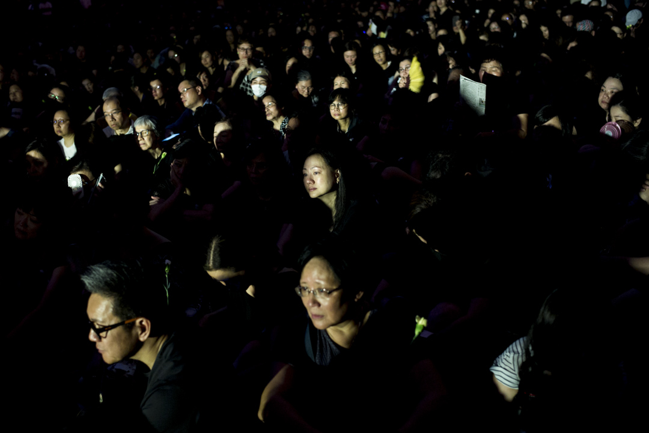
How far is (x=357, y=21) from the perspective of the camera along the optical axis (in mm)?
11219

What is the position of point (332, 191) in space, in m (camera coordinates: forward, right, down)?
(3.20, 0.07, -0.21)

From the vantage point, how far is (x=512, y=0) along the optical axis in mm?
10164

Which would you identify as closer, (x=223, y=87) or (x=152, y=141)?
(x=152, y=141)

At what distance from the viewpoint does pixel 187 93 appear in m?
5.45

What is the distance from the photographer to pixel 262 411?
5.85 ft

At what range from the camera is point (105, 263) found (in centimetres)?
190

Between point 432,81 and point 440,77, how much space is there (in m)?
0.44

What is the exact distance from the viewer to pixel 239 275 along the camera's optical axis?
2559mm

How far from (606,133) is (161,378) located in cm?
421

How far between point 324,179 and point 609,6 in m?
9.04

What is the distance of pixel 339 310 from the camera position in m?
1.93

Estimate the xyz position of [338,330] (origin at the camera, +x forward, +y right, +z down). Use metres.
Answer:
(2.01, 0.07, 0.58)

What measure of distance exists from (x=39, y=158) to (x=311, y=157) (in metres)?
2.83

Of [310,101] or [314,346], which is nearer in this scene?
[314,346]

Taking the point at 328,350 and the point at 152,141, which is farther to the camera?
the point at 152,141

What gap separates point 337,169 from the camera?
10.5 ft

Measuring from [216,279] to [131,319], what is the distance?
31.4 inches

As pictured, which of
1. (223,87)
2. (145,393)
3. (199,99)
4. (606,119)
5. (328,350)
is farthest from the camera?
(223,87)

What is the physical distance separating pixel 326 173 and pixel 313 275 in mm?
1339

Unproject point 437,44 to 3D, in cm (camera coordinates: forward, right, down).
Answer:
(765, 221, -338)

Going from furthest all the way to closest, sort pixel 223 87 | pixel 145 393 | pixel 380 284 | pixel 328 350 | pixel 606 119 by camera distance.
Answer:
pixel 223 87 → pixel 606 119 → pixel 380 284 → pixel 328 350 → pixel 145 393

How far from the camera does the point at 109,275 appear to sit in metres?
1.86
